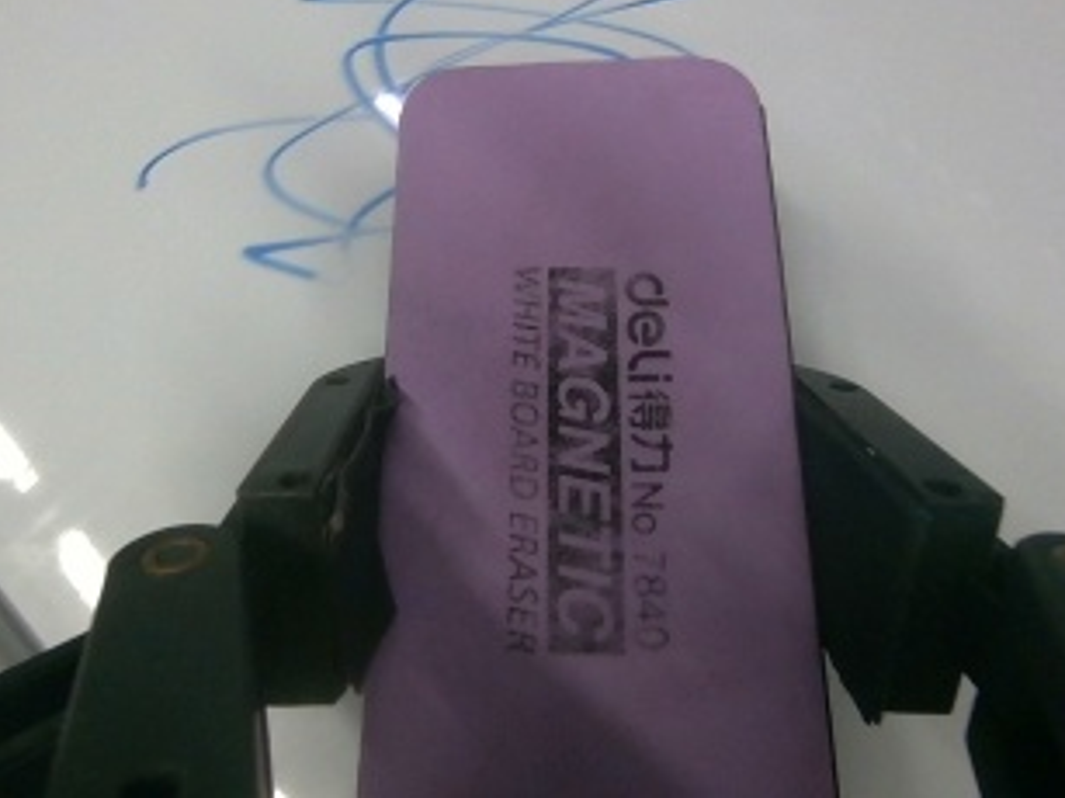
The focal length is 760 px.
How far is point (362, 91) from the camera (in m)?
0.140
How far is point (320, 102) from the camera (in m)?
0.139
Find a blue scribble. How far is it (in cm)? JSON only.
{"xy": [574, 29], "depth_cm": 14.4}
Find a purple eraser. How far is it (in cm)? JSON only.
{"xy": [594, 667], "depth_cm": 7.5}
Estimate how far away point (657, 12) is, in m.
0.145
